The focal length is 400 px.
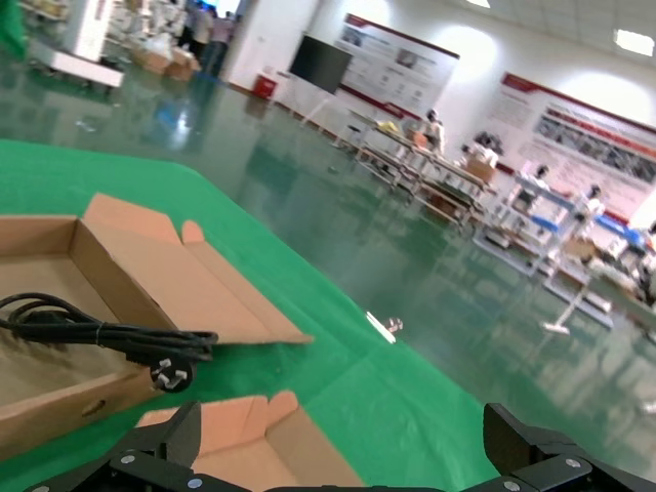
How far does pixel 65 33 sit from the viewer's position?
400.2 cm

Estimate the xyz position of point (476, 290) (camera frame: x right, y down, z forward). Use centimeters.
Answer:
(120.1, 35.3, 329.9)

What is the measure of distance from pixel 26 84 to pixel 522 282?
4.924 meters

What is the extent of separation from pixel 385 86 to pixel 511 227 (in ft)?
9.311

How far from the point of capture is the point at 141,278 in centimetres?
44.3

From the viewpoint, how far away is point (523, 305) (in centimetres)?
340.9

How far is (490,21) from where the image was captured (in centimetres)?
527.9

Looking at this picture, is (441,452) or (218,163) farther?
(218,163)

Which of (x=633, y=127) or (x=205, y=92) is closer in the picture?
(x=633, y=127)

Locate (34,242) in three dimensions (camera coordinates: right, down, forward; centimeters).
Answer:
(-34.0, -0.6, 45.6)

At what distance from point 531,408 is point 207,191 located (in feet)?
6.789

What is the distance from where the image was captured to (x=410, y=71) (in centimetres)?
575.7

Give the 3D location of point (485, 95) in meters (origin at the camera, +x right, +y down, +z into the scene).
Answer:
(2.041, -1.998, 5.248)

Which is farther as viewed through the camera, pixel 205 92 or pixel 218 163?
pixel 205 92

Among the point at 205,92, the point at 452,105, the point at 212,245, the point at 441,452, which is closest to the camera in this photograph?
the point at 441,452

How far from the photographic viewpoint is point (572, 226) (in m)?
4.005

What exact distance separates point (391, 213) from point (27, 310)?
4.034 meters

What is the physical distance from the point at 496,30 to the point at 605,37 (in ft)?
4.189

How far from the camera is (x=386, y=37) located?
5.936 metres

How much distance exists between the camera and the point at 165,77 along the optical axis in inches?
231.27

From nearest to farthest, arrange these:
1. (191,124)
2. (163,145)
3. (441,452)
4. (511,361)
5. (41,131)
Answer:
(441,452) → (511,361) → (41,131) → (163,145) → (191,124)

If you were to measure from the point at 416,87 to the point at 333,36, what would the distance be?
172.2 cm

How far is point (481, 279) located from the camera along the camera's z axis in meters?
3.600
